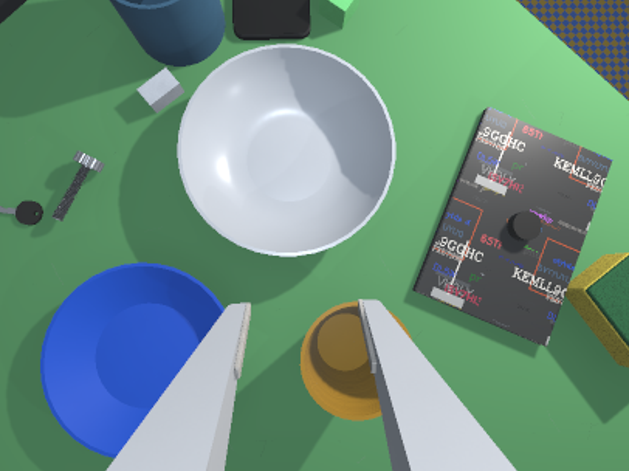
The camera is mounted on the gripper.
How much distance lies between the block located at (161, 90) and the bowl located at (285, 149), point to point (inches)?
4.8 inches.
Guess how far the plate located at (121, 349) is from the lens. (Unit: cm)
37.1 centimetres.
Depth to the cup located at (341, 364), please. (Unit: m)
0.375 metres.
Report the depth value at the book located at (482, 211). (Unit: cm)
38.7 centimetres.
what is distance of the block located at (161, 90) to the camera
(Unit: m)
0.382 metres.
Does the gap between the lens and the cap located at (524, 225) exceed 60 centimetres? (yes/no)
No.
